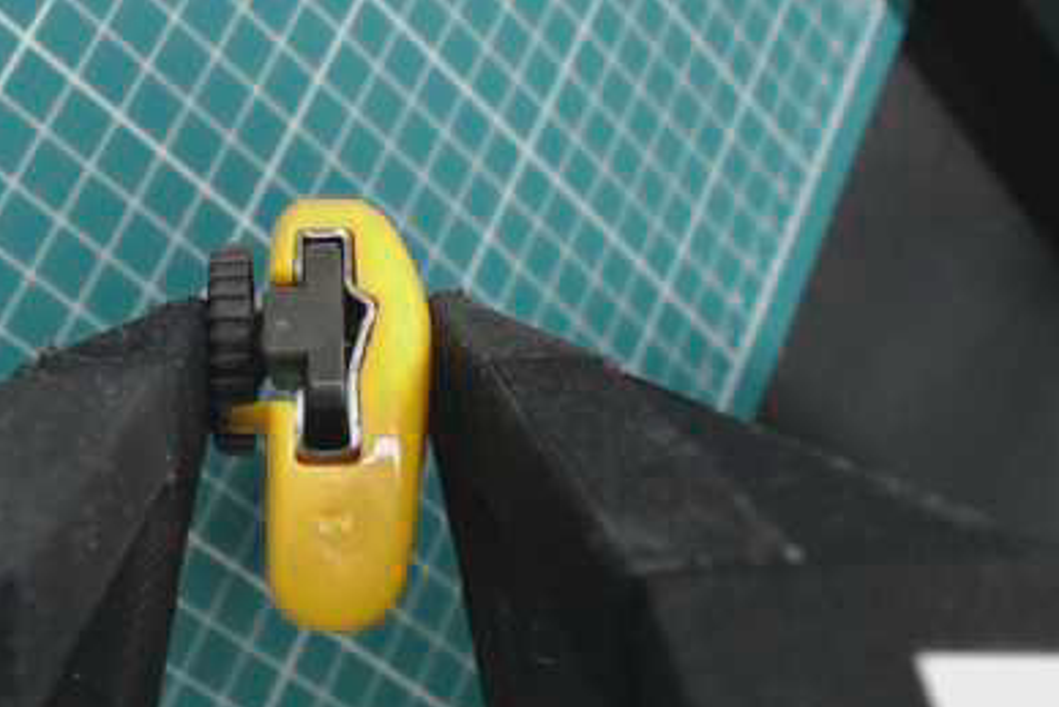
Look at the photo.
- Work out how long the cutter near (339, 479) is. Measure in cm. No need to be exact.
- Approx. 4 cm
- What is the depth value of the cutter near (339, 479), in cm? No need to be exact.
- Approx. 14 cm
